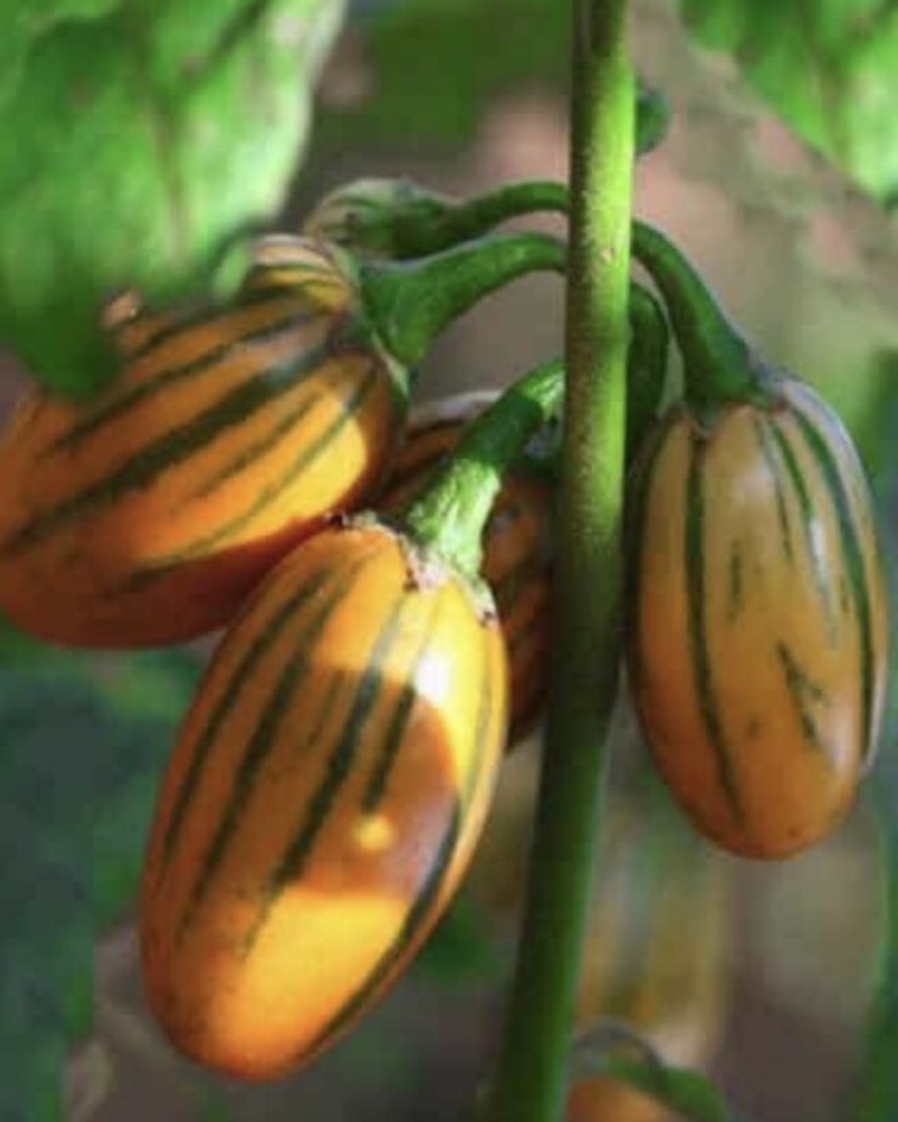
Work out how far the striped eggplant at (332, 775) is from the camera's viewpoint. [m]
about 0.480 m
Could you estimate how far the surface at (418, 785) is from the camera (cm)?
about 48.2 cm
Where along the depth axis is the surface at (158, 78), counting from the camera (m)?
about 0.398 m
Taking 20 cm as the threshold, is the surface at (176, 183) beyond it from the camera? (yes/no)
yes
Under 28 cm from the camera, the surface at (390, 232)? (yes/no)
no
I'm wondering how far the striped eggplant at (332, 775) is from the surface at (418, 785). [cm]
about 0.9 cm
